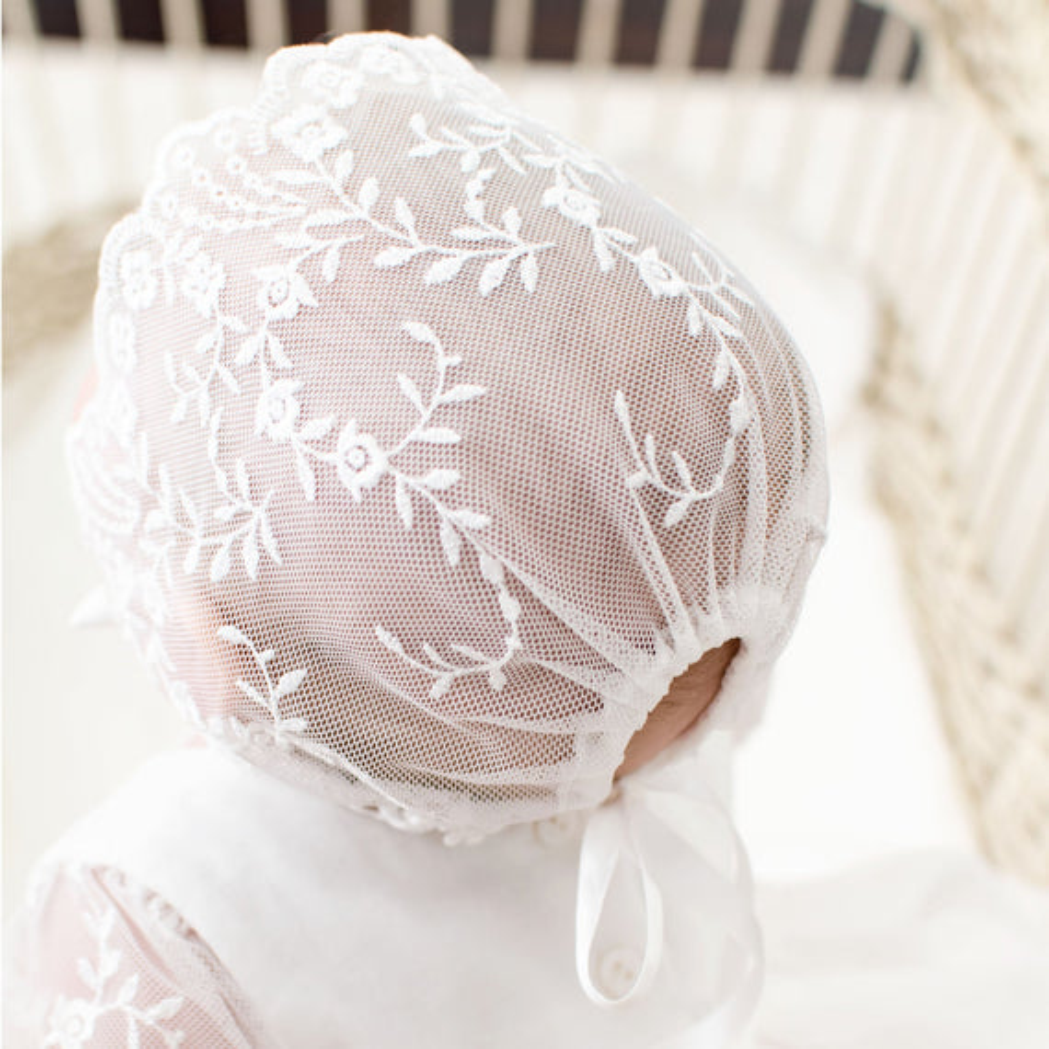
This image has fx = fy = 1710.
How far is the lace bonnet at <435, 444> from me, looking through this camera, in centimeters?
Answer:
34.1
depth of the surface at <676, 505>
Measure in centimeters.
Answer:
34.9
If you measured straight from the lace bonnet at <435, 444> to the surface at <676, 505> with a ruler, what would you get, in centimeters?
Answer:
5.1
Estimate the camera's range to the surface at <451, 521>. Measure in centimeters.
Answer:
34.2
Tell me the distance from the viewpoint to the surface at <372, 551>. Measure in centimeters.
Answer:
34.5
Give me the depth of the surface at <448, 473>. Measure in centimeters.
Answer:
34.0
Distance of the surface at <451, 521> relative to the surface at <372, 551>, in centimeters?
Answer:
1.7
